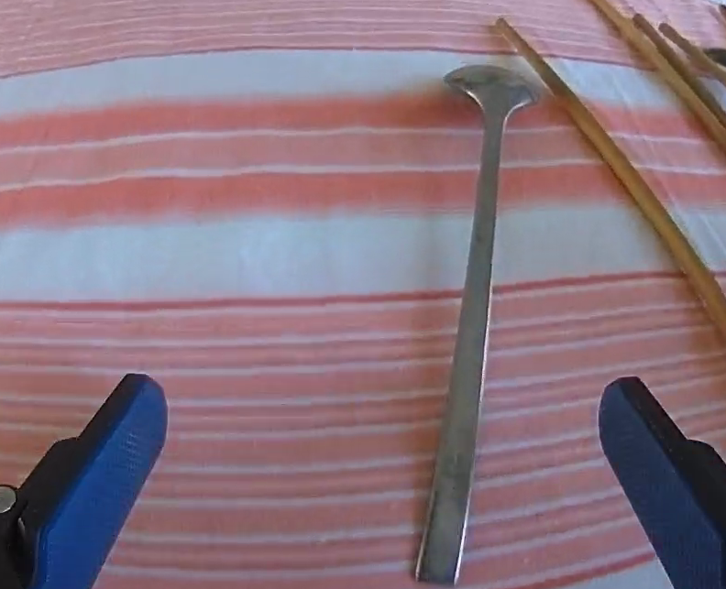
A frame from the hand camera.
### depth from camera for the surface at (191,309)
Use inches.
5.7 inches

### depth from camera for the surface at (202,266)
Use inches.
5.9 inches

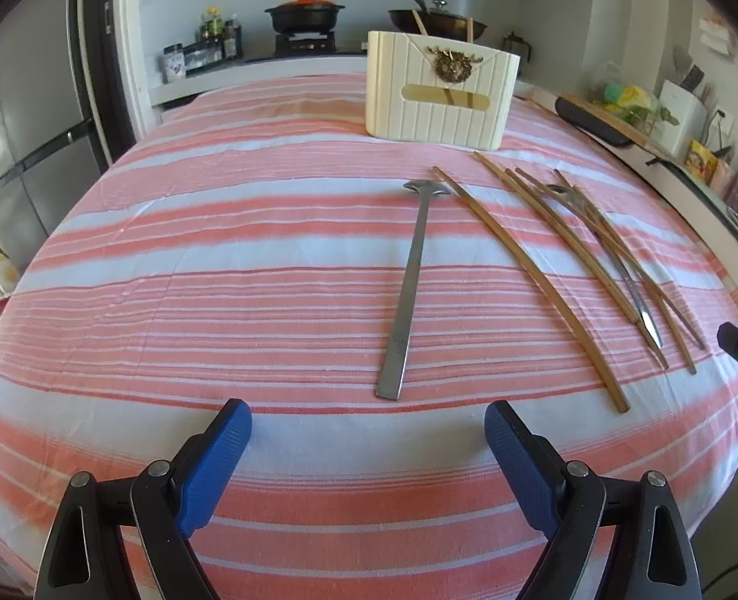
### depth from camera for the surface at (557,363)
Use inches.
5.2 inches

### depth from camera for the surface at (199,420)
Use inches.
4.2 inches

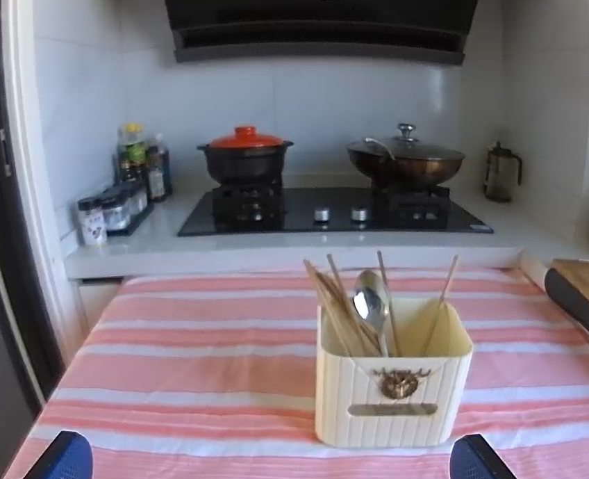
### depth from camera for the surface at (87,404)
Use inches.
18.7 inches

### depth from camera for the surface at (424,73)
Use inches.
50.7 inches

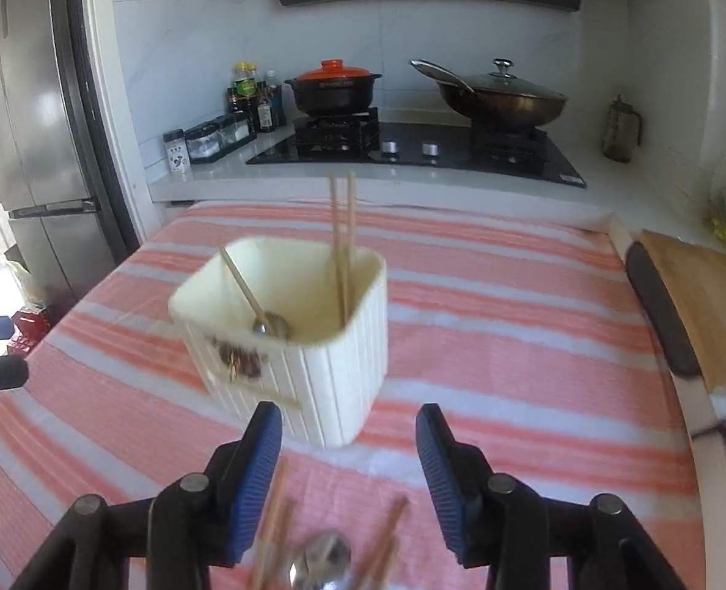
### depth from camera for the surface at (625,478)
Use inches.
9.5 inches

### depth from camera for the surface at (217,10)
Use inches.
33.8 inches

